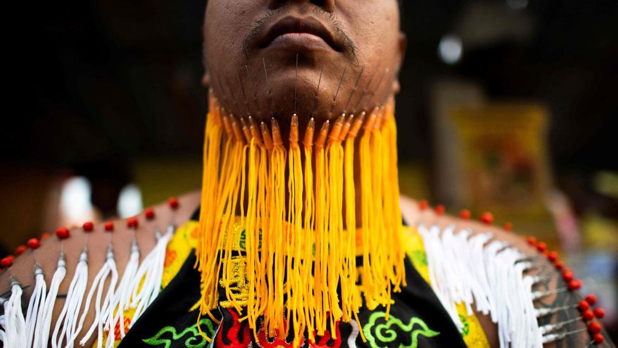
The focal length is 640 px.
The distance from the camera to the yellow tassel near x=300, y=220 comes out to 47.5 cm.
